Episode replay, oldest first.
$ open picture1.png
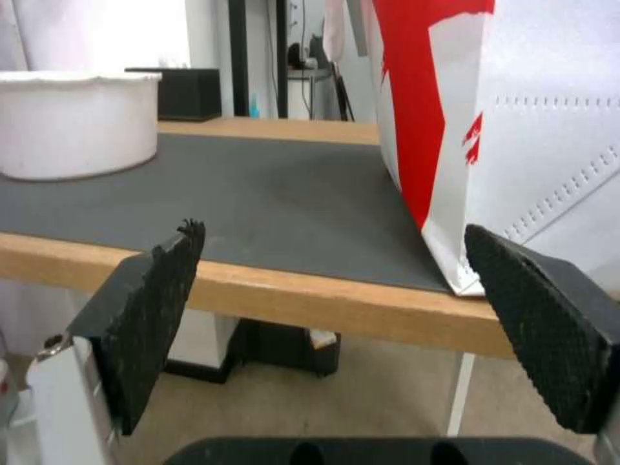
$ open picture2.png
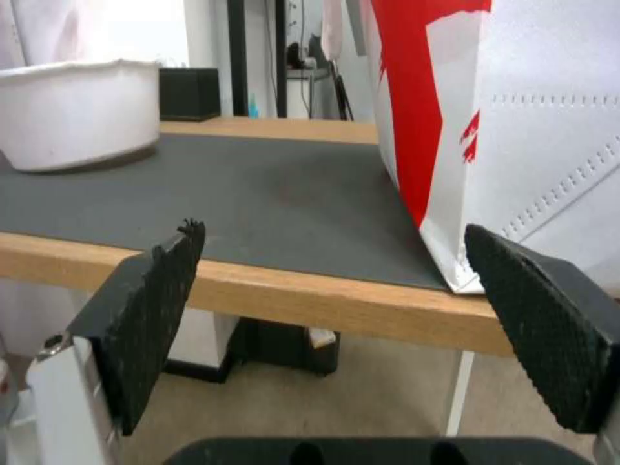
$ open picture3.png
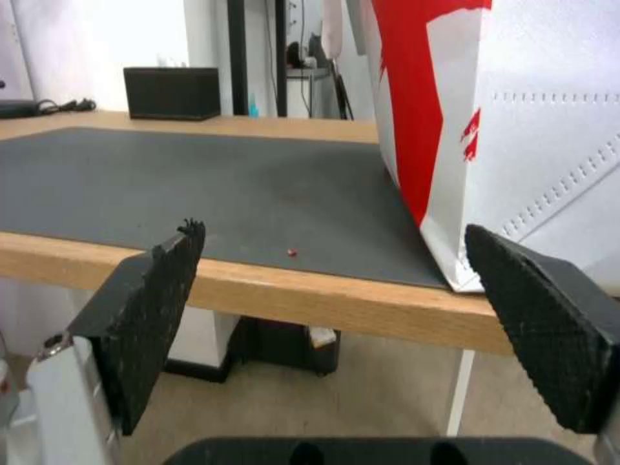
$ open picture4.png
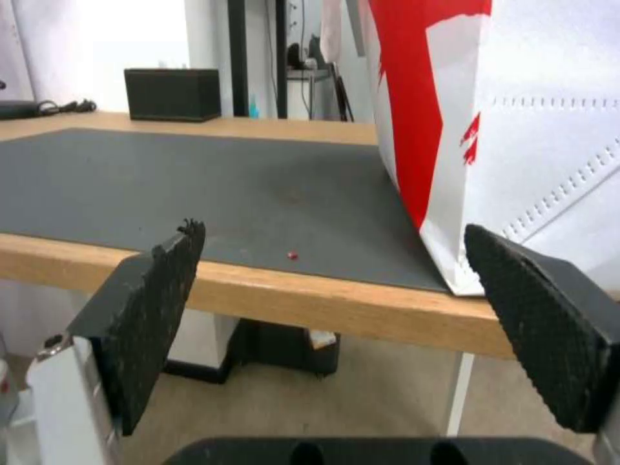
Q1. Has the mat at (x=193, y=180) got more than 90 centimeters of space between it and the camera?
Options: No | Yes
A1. No

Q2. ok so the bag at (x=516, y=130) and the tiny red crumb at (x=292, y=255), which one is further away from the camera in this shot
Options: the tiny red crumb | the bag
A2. the tiny red crumb

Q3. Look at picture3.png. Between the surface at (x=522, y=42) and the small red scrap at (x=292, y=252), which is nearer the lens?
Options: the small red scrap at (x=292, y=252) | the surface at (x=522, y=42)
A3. the surface at (x=522, y=42)

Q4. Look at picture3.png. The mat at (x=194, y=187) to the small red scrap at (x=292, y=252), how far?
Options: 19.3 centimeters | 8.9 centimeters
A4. 19.3 centimeters

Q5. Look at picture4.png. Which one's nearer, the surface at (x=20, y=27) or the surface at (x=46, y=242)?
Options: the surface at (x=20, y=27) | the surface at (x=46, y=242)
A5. the surface at (x=46, y=242)

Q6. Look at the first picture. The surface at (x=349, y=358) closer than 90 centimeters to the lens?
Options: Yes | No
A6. No

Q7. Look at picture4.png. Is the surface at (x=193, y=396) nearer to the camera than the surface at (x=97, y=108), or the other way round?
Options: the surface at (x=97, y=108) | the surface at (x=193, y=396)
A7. the surface at (x=97, y=108)

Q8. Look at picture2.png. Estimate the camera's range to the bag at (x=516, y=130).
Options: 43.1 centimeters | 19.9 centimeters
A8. 19.9 centimeters

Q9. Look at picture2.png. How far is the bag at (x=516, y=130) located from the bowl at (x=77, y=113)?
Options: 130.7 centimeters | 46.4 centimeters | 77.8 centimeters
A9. 46.4 centimeters

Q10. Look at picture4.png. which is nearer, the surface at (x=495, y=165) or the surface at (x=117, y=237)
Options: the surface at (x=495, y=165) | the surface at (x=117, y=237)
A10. the surface at (x=495, y=165)

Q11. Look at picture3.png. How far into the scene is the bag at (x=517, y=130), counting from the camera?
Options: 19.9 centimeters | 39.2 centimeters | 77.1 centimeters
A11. 19.9 centimeters

